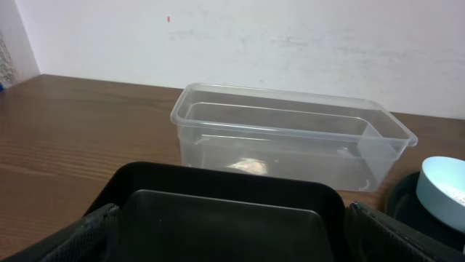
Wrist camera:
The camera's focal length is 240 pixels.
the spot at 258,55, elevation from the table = 106 mm
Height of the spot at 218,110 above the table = 58 mm
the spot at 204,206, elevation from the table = 0 mm
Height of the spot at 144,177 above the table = 25 mm
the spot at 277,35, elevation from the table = 154 mm
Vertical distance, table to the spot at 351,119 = 64 mm
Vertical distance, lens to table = 243 mm
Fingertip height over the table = 164 mm
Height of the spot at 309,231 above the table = 0 mm
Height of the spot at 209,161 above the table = 36 mm
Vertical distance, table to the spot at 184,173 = 36 mm
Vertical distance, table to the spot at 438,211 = 18 mm
